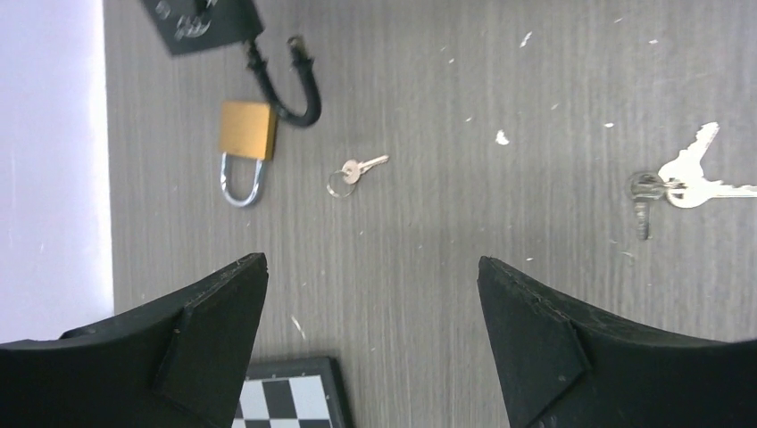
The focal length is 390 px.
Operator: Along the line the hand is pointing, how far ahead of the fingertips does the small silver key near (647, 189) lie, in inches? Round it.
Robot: 3 in or so.
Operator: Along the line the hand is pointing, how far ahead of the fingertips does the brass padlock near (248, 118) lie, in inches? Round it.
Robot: 8 in or so.
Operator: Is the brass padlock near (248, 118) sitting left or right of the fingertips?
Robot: Left, as far as I can tell.
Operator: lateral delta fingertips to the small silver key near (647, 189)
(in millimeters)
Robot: Should be 160 mm right.
